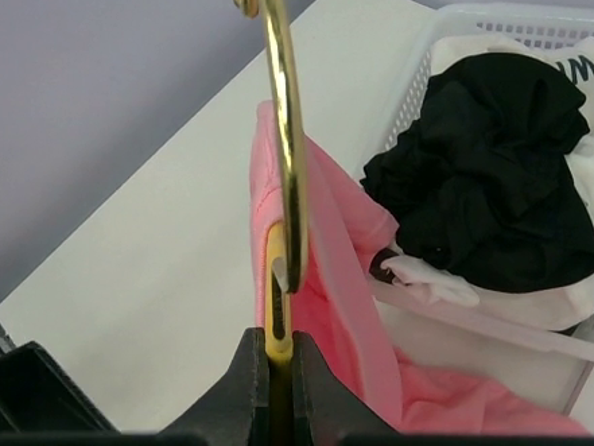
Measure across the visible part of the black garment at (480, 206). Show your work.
Real size ≈ 19.9 cm
Edge pixels: (464, 60), (489, 287)
Size in the image = √((489 − 464)² + (287 − 60)²) = 228 px
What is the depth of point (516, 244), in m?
0.40
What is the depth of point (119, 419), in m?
0.58
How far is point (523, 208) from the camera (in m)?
0.38
